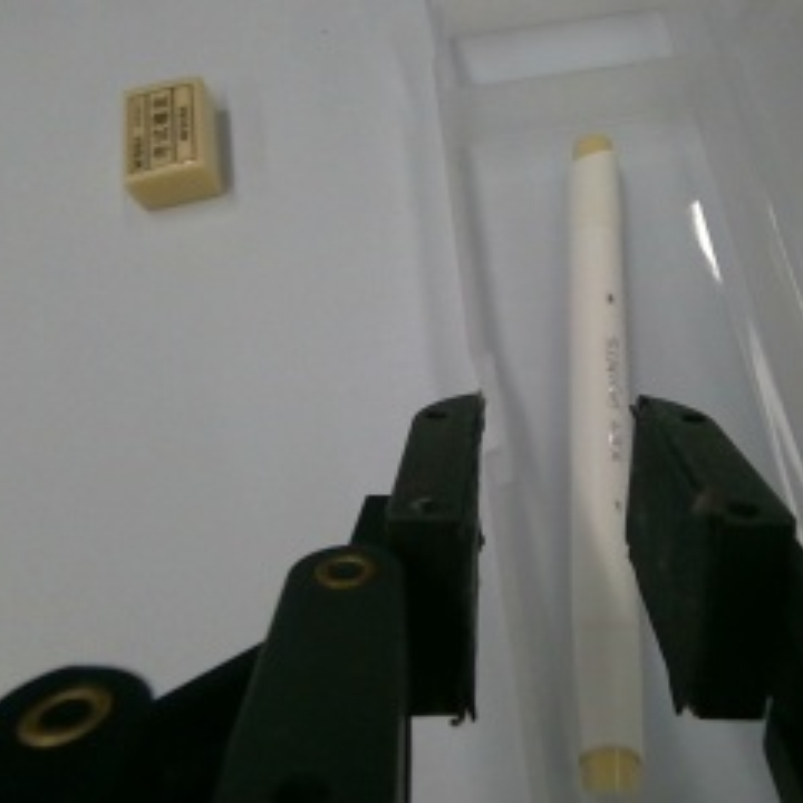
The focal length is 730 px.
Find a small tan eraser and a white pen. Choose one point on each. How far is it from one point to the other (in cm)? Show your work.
Small tan eraser: at (172, 142), depth: about 19.2 cm
White pen: at (600, 423), depth: about 16.1 cm
Difference in the image plane: about 13.1 cm
Depth difference = 19.2 - 16.1 = 3.1 cm
Distance = sqrt(difference in the image plane^2 + depth difference^2) = sqrt(13.1^2 + 3.1^2) = 13.5 cm
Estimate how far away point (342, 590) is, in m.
0.066
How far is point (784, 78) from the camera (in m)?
0.201
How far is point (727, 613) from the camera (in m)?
0.072
